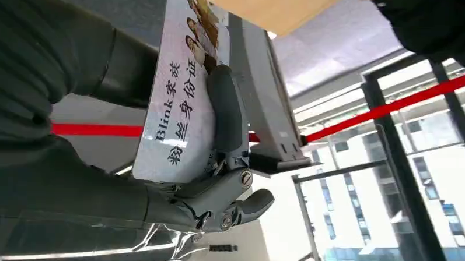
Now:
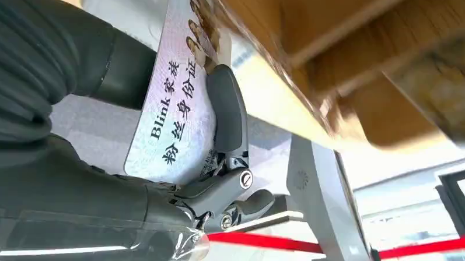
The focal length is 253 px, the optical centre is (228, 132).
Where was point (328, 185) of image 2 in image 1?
[263, 89]
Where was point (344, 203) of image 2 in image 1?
[278, 104]
